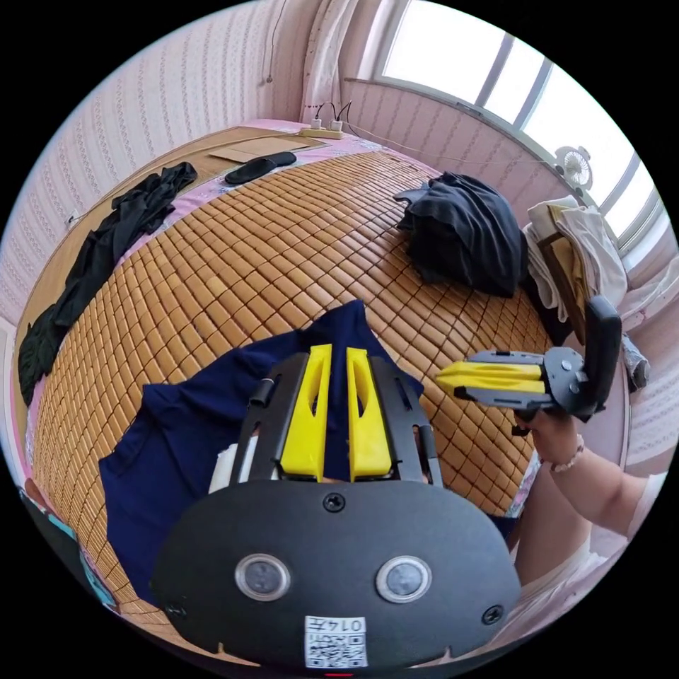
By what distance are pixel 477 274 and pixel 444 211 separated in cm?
11.6

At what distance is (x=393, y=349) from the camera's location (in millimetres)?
262

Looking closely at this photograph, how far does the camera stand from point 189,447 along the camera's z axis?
175 millimetres

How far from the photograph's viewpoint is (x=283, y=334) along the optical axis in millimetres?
238

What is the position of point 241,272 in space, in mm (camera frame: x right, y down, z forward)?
(-155, -114, 271)

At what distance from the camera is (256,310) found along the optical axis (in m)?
0.254

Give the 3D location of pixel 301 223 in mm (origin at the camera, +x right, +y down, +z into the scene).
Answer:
(-76, -231, 328)

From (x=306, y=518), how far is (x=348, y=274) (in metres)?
0.301

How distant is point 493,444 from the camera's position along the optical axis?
230 millimetres

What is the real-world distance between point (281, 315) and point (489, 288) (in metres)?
0.342

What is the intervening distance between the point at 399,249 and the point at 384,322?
0.168 meters

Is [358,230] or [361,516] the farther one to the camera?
[358,230]

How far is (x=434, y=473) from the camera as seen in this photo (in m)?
0.058

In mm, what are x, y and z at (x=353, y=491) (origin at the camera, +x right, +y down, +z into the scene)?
(3, 41, 48)

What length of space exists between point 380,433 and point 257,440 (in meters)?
0.047

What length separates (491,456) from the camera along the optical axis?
223mm

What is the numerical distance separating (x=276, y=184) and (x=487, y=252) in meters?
0.484

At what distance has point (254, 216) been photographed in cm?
32.5

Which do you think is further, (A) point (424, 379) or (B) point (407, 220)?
(B) point (407, 220)

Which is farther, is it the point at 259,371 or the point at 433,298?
the point at 433,298

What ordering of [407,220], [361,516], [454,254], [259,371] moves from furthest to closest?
[407,220] > [454,254] > [259,371] > [361,516]

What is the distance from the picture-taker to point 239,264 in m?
0.276

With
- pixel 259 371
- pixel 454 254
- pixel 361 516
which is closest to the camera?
pixel 361 516
